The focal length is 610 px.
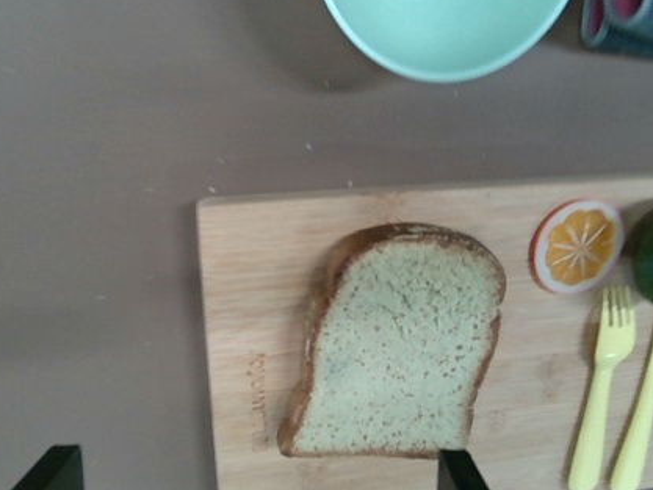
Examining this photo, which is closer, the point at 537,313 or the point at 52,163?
the point at 52,163

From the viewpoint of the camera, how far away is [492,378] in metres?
0.38

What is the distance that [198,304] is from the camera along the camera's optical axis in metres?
0.33

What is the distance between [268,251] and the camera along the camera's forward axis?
12.51 inches

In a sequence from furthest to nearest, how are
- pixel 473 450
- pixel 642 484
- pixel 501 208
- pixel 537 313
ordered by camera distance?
1. pixel 642 484
2. pixel 473 450
3. pixel 537 313
4. pixel 501 208

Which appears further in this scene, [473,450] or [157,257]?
[473,450]

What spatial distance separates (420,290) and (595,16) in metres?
0.17

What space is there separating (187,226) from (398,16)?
0.486ft

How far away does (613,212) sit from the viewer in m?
0.35

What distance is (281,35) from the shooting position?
0.29 meters

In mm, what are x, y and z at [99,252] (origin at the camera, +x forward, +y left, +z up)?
(310, 118, -4)

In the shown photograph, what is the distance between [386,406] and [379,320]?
0.06m

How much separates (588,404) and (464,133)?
0.20 meters

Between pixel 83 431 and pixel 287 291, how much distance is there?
14.5 cm

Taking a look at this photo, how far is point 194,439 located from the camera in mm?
363

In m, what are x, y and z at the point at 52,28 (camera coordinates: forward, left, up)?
(0.270, 0.125, 0.098)

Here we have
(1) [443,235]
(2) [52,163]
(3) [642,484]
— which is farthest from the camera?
(3) [642,484]

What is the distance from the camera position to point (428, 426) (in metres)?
0.36

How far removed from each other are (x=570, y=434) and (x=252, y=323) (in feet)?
0.78

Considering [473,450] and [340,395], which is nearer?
[340,395]

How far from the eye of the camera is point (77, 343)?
1.066ft

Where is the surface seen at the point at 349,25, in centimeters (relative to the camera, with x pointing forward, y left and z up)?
(25.3, -1.0, 9.2)

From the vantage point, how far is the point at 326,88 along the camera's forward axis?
30.7 cm
